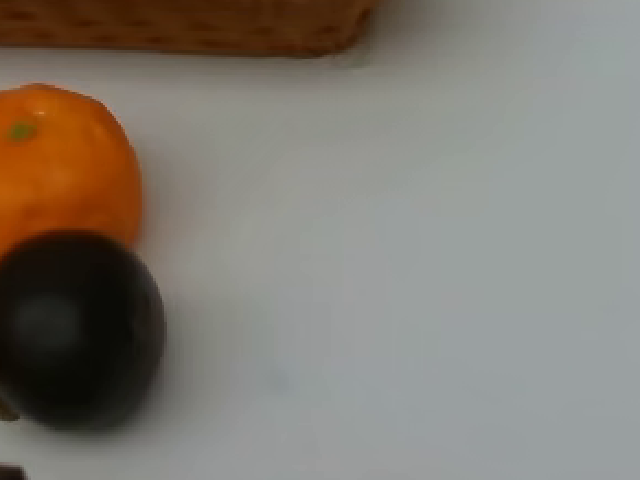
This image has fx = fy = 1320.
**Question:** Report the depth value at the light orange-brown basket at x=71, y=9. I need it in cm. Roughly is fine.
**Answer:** 53

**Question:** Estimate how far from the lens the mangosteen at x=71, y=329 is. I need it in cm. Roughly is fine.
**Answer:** 40

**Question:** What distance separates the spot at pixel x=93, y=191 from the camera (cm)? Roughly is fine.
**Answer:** 46

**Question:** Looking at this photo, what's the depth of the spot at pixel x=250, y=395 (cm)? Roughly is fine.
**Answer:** 44

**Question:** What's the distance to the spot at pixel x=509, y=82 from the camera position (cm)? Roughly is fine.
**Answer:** 53

